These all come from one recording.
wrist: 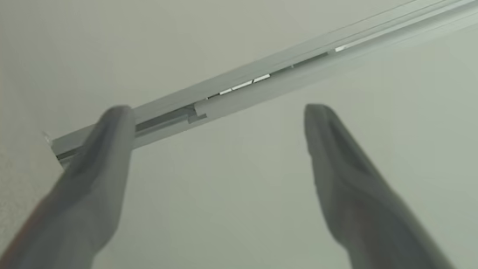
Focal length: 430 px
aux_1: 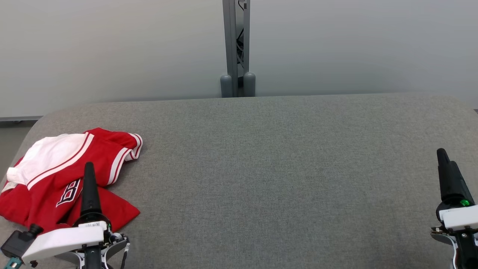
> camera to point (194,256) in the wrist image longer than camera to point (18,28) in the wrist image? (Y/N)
Y
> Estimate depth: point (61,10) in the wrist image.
Looks like 65.0 centimetres.
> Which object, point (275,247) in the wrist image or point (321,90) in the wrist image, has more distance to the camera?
Point (275,247) in the wrist image is further away.
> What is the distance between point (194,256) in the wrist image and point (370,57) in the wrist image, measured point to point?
Roughly 49.6 centimetres.
